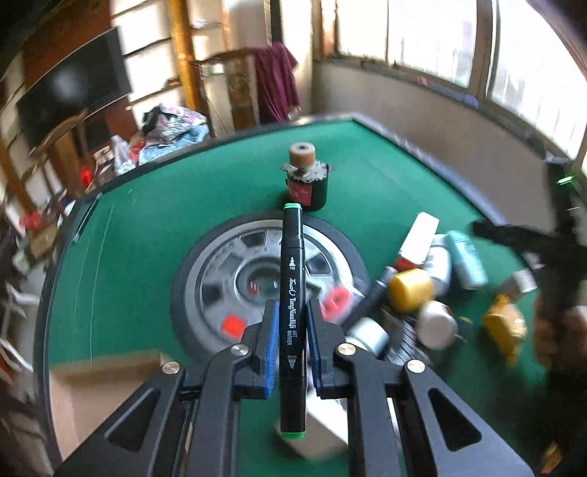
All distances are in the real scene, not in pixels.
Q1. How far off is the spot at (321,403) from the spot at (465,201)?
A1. about 42.8 cm

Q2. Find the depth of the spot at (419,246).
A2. about 23.4 cm

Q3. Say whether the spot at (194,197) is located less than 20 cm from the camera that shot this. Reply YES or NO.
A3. NO

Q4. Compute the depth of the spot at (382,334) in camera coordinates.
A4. about 17.3 cm

